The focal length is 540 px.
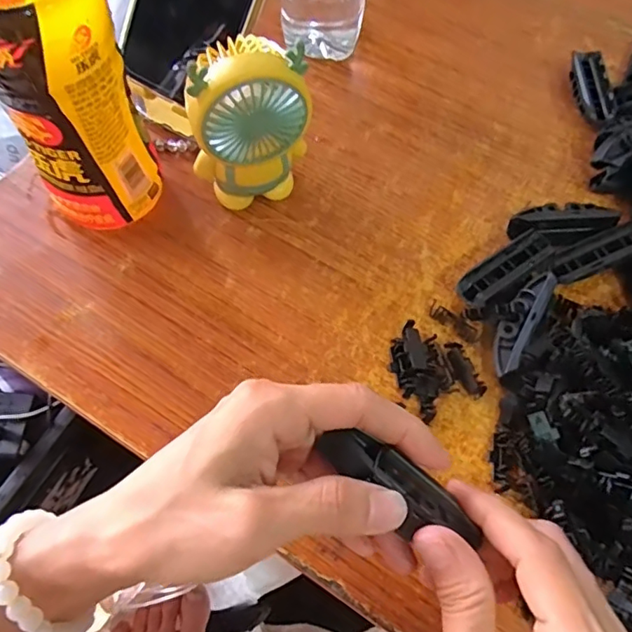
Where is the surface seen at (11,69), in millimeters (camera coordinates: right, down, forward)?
(-137, -111, 242)

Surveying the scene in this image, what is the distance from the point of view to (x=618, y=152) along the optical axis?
366mm

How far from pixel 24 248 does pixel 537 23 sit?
44.7 centimetres

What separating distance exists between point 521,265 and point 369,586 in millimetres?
205

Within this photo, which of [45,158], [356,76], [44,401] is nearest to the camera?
[45,158]

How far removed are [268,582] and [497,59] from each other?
50.5cm

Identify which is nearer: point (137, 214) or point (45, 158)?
point (45, 158)

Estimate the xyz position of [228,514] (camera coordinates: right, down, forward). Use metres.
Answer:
(-0.028, 0.062, 0.170)

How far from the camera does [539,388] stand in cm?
29.1

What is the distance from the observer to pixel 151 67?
14.47 inches

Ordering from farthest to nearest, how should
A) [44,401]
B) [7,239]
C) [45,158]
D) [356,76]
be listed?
[44,401]
[356,76]
[7,239]
[45,158]

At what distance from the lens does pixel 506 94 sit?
1.402 feet

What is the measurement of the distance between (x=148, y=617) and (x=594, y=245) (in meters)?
0.436

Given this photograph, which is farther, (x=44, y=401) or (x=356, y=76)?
(x=44, y=401)

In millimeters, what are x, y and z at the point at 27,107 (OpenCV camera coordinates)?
(-146, -105, 272)

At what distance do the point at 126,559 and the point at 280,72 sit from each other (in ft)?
0.773

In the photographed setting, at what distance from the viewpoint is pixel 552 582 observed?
17.5 cm

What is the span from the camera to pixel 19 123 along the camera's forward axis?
287 millimetres

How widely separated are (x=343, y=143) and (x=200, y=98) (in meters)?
0.143

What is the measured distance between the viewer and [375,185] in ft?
1.245

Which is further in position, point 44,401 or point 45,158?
point 44,401

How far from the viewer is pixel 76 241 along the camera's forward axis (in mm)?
348

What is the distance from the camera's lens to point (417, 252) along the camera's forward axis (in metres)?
0.354
